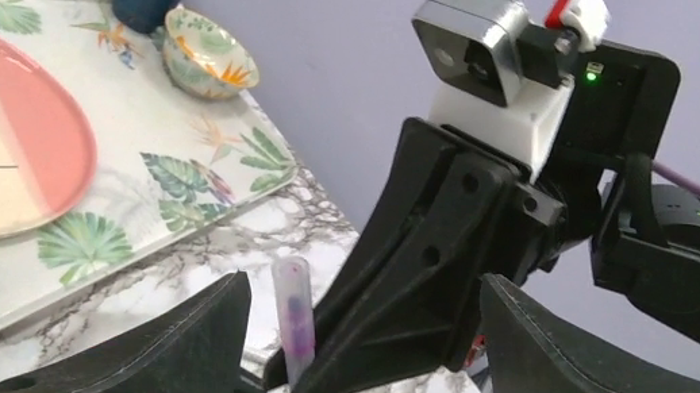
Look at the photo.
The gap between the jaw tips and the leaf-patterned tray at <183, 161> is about 17.4 inches.
